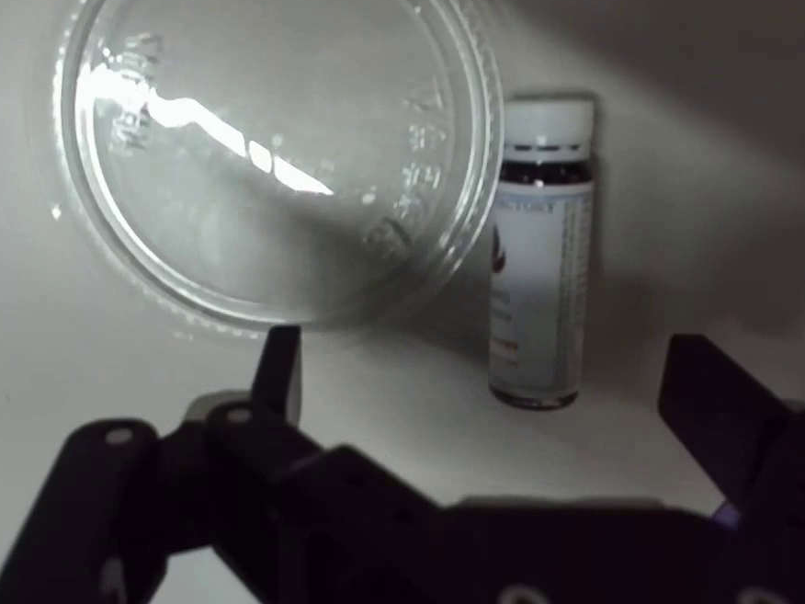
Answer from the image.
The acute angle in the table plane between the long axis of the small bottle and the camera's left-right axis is 90°.
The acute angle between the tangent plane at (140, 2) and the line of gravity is 90°.
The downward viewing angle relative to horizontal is 71°.
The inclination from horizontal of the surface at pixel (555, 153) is 24°.
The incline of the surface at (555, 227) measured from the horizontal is 6°.
